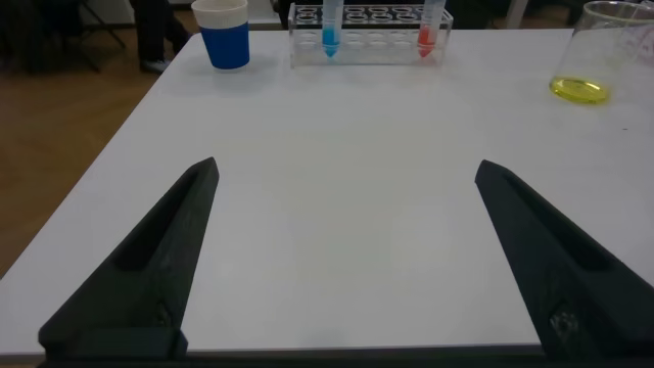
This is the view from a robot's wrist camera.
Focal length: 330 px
Comparing the point at (43, 153) and the point at (335, 305), the more distant object is the point at (43, 153).
Comparing the point at (577, 198) and the point at (314, 275), the more distant object is the point at (577, 198).
Comparing the point at (47, 177) and the point at (344, 126), the more distant object is the point at (47, 177).
Measured from the camera, the point at (402, 154) is 35.8 cm away.
